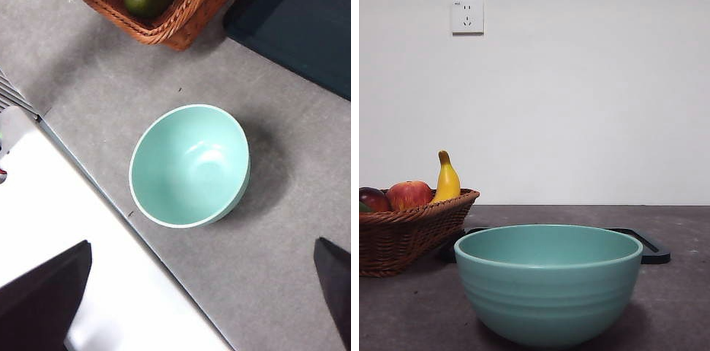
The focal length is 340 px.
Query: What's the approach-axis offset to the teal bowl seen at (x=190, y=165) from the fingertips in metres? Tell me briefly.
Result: Approx. 0.240 meters.
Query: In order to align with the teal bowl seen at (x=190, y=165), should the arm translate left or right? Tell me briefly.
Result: Left, no doubt.
